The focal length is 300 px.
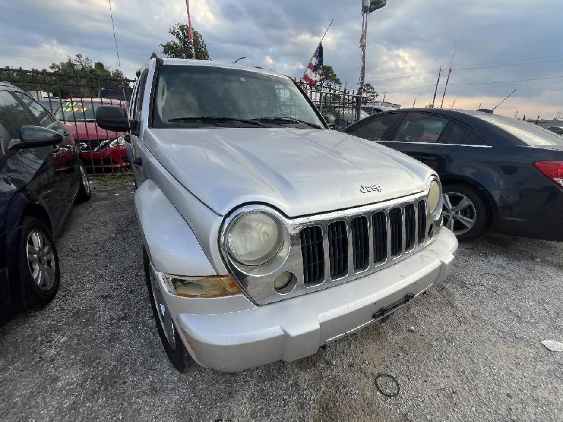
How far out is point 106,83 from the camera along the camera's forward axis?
635 centimetres

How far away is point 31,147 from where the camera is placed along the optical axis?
7.91 feet

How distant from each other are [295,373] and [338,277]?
0.76 meters

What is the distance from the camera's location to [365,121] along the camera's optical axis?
4548 millimetres

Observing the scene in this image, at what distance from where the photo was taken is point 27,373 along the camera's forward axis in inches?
70.0

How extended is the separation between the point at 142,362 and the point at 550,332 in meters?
2.91

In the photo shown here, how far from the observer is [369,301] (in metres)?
1.45

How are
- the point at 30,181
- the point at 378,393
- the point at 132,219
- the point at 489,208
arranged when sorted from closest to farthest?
the point at 378,393 < the point at 30,181 < the point at 489,208 < the point at 132,219

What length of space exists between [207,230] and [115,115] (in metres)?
1.91

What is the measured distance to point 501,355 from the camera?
77.4 inches

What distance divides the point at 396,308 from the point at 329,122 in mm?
2331

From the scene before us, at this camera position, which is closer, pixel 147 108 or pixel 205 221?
pixel 205 221

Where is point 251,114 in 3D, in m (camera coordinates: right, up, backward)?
(-0.26, 0.85, -2.62)

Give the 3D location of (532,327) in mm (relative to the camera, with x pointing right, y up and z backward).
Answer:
(1922, -895, -2228)

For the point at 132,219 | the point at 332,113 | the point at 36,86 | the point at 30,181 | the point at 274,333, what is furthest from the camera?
the point at 332,113

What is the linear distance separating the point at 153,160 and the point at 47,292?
1.38m

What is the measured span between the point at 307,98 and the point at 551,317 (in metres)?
2.98

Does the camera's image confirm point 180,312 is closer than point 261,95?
Yes

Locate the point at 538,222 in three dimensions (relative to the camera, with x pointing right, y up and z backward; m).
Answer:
(2.58, -0.11, -2.92)

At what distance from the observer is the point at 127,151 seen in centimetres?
396

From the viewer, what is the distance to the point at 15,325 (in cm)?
214

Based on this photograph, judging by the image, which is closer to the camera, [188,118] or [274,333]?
[274,333]

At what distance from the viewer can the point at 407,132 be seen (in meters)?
4.00
